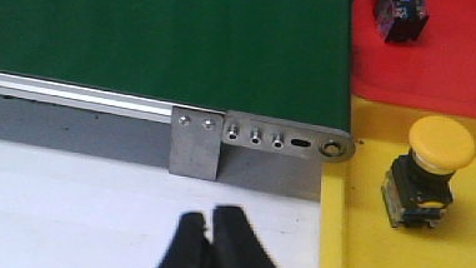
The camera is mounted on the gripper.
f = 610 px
1. To tow the yellow-capped btn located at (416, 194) closer to the centre of the photo, which side of it should the rope be tied to, left or right?
left
2. In a left-to-right mirrored copy of this picture, which half holds the yellow-capped btn: right or left?
left
3. To keep a napkin apart from the yellow button located at (444, 148), which side of the photo, right or left, should it be placed on?
left
